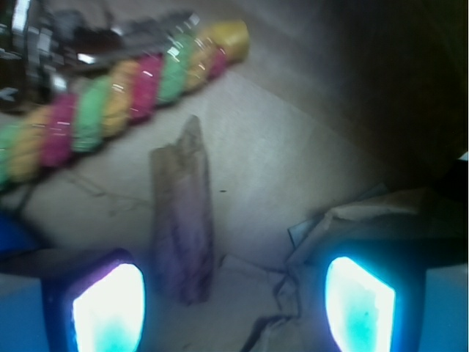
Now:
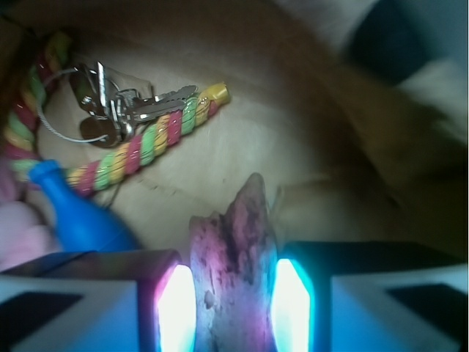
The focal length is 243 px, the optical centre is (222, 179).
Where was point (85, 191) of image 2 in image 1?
out of view
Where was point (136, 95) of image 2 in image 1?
[81, 23]
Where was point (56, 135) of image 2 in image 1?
out of view
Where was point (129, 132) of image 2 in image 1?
[57, 87]
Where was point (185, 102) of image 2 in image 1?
[172, 40]
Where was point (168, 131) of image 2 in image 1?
[132, 92]
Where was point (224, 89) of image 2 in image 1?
[244, 32]
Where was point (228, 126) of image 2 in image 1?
[238, 100]
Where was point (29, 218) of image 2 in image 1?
out of view
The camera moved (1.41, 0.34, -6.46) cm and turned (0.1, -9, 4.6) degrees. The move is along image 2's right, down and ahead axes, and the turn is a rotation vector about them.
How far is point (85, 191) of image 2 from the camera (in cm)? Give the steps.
In image 1: out of view, so can't triangulate
Depth by eye ~ 14.0 cm
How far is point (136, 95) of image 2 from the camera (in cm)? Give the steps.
In image 1: (81, 23)
Lens distortion: too large to triangulate
Depth by eye ~ 14.5 cm
